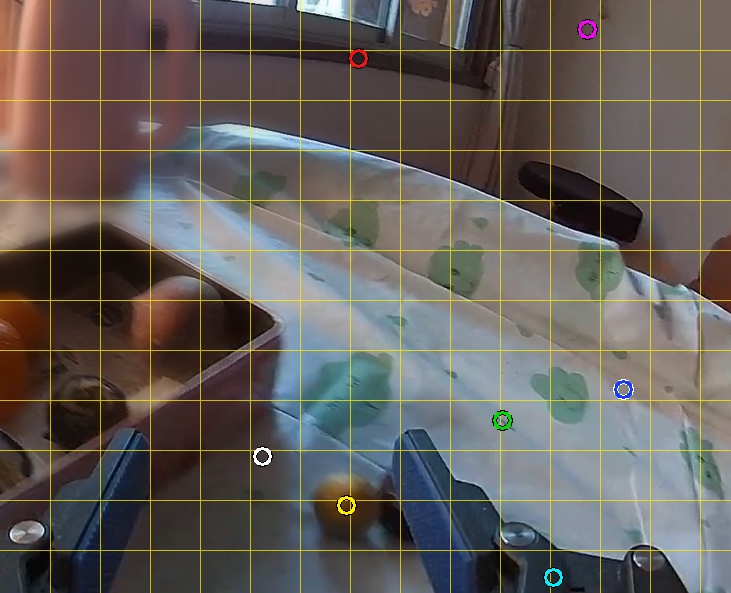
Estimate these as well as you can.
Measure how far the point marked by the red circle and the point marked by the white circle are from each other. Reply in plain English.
Around 161.4 cm, point to point.
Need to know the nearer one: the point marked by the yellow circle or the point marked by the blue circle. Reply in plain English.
The point marked by the yellow circle is closer.
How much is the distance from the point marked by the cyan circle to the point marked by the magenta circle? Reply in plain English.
They're about 263.0 cm apart.
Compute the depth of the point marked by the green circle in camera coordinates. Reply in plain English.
Depth: 25.8 cm.
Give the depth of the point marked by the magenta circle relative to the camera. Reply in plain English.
Around 198.9 cm.
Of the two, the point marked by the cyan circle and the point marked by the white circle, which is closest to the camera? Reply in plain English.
Pretty sure it's the point marked by the cyan circle.
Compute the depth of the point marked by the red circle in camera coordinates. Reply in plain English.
Close to 154.1 cm.
